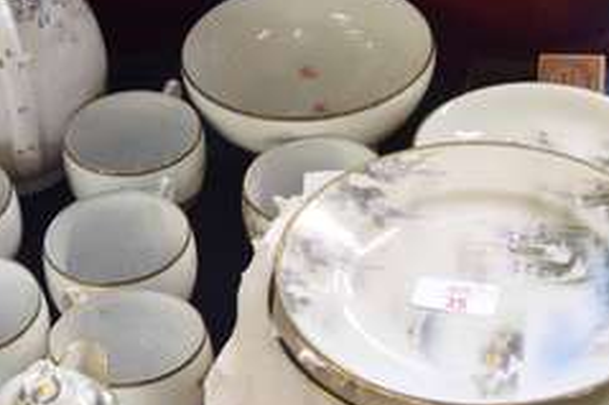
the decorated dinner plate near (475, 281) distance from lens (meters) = 1.118
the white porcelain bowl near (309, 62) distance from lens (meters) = 1.381
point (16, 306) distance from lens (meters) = 1.211
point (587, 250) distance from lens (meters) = 1.118
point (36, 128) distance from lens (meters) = 1.296
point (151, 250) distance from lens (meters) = 1.243
